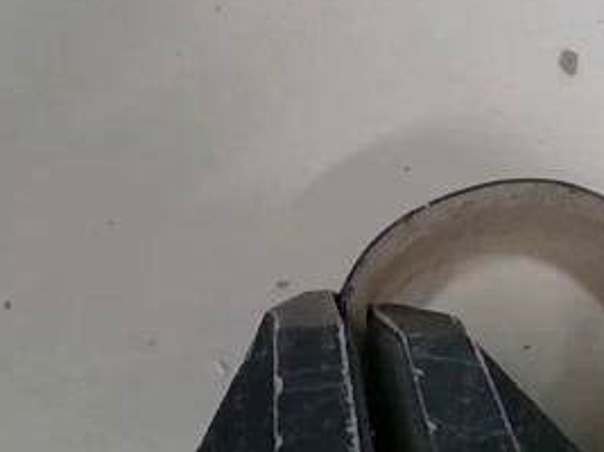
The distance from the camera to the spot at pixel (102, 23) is 5.4 inches.
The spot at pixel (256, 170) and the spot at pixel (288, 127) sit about 0.3 inches from each other.
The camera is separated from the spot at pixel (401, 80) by 5.4 inches.
